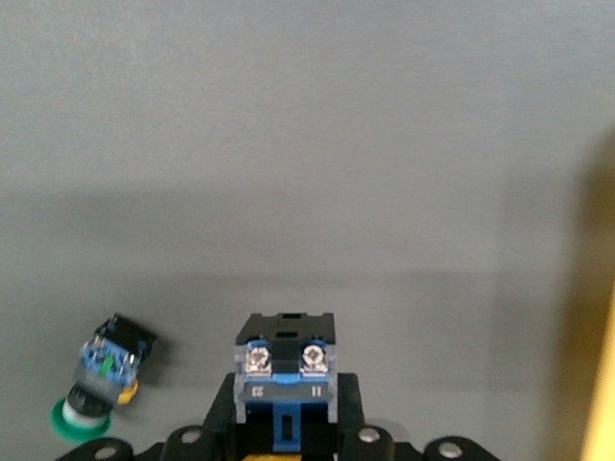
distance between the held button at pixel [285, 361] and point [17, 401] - 30.6 cm
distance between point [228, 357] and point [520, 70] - 24.5 cm
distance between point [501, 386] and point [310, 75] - 22.8 cm
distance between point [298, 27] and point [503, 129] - 12.3 cm
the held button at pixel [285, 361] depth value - 12.6 cm
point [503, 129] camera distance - 25.4 cm
